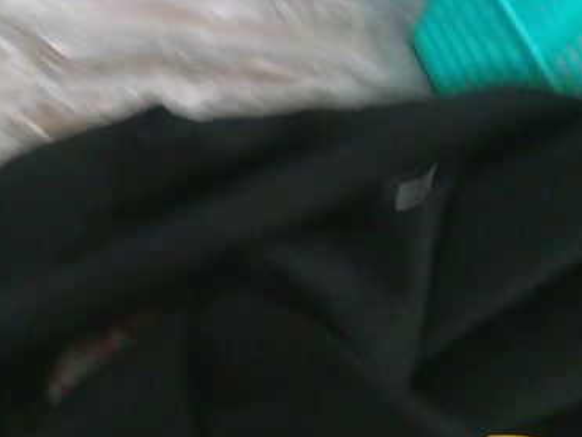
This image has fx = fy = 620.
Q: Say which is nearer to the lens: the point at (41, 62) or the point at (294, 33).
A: The point at (41, 62).
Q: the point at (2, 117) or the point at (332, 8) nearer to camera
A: The point at (2, 117).
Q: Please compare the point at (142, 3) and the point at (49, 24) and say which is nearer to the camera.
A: The point at (49, 24).
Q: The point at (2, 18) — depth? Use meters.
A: 0.356 meters.
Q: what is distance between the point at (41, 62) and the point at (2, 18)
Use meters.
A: 0.037 meters.
